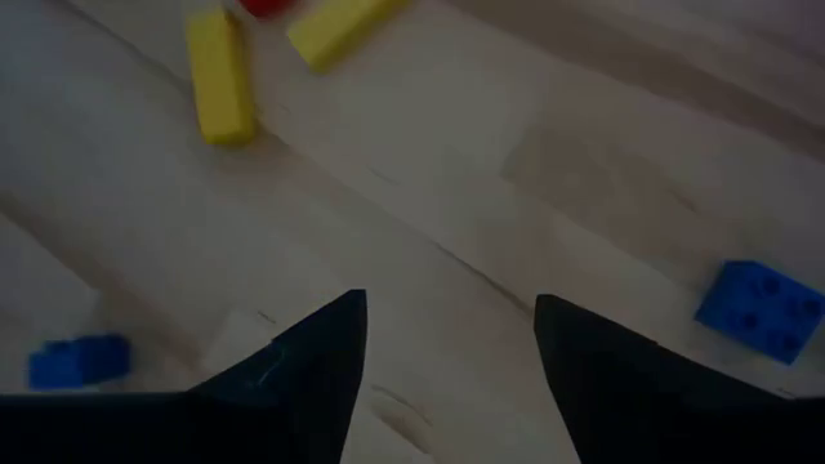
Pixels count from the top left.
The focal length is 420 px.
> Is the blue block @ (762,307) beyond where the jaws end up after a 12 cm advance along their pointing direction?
no
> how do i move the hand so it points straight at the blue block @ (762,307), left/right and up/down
right 13.1 cm, down 3.2 cm
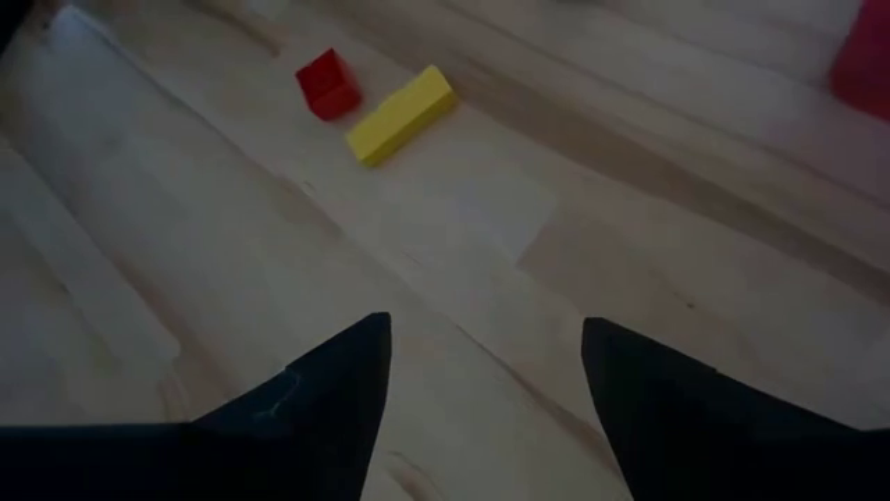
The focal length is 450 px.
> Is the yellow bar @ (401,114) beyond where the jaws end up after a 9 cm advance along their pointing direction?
yes
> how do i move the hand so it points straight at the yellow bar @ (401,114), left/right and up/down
left 4.1 cm, up 3.8 cm
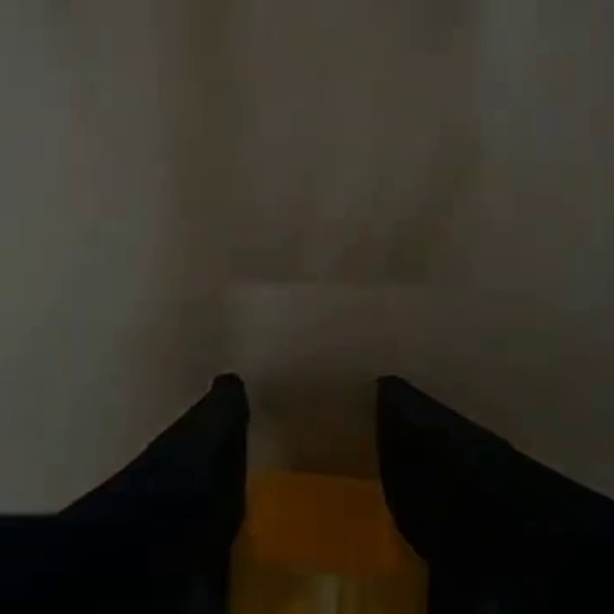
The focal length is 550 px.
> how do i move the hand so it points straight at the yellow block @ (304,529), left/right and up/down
left 0.2 cm, down 2.4 cm
